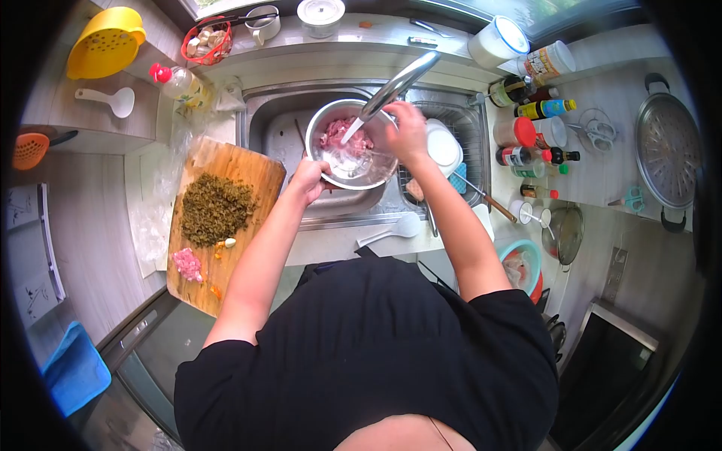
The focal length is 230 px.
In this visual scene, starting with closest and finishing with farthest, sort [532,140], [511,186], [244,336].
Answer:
1. [244,336]
2. [532,140]
3. [511,186]

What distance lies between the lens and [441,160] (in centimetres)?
69.8

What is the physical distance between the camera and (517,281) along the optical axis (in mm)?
627

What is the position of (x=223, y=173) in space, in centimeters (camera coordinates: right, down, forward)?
(-36.2, -12.8, 53.1)

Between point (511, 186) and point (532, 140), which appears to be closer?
point (532, 140)

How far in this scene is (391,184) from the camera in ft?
2.170

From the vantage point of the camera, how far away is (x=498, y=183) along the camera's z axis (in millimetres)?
701

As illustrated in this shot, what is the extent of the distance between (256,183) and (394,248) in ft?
1.394

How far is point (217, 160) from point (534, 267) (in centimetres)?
111.8

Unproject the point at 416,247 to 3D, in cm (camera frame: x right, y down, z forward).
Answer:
(17.2, 7.7, 68.4)

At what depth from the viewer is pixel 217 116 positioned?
1.716 feet

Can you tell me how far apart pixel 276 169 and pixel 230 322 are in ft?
1.313

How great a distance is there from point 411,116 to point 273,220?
319mm

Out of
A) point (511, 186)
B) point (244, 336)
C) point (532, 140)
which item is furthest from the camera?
point (511, 186)

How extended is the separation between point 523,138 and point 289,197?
0.685m

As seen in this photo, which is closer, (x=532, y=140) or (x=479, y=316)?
(x=479, y=316)

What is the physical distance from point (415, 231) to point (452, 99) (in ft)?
1.508

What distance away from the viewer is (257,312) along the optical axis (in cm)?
31.2

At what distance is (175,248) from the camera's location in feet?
1.805

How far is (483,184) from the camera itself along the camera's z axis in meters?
0.705

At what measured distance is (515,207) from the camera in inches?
26.97

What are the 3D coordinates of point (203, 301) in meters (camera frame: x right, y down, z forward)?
(-0.505, 0.259, 0.591)

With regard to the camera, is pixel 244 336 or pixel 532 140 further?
pixel 532 140
